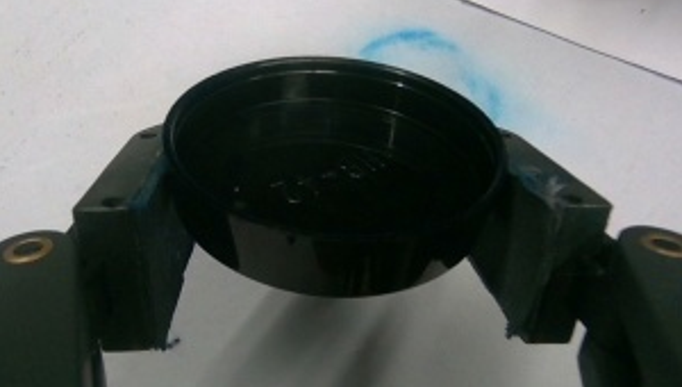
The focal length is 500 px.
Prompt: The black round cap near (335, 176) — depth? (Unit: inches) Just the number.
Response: 4

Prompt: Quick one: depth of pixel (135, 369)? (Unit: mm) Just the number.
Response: 119

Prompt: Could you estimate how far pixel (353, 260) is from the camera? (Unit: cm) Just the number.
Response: 7

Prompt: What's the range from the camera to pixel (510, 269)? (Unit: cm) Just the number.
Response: 9

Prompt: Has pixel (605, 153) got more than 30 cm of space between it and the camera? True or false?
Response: False.

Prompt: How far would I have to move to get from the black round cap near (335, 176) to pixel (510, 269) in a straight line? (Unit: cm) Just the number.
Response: 4

